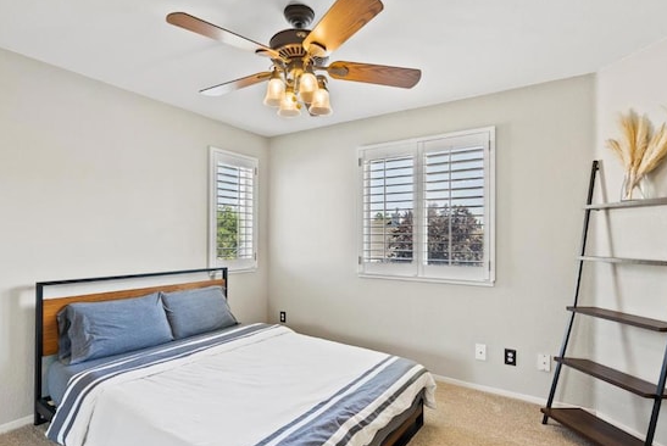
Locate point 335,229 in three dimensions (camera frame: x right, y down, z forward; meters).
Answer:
(0.02, 0.08, 3.98)

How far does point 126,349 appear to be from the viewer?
2.55m

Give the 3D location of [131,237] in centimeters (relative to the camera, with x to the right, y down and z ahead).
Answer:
(-172, 12, 313)

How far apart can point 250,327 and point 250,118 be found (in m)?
2.07

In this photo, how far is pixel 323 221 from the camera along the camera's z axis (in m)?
4.06

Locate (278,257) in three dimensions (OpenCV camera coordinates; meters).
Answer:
(-0.65, 0.42, 4.39)

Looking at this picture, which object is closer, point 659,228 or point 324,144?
point 659,228

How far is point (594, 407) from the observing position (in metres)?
2.69

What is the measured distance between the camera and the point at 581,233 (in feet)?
9.12

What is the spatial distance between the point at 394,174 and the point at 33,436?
3368 millimetres

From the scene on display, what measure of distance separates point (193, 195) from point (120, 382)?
6.60ft

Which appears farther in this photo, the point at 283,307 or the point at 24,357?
the point at 283,307

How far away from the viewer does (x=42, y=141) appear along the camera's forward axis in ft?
8.62

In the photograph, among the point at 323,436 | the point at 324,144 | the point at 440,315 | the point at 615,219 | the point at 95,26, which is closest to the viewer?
the point at 323,436

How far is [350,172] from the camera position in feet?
12.8

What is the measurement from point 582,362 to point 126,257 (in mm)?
3545

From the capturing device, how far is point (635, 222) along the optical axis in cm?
245

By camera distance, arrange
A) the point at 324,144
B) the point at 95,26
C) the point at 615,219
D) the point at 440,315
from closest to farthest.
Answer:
the point at 95,26
the point at 615,219
the point at 440,315
the point at 324,144

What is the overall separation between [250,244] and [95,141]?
1.83 m

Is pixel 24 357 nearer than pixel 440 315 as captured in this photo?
Yes

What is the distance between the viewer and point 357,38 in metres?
2.33

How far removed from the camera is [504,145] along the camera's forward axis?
309 cm

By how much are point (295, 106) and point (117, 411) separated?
1819 mm
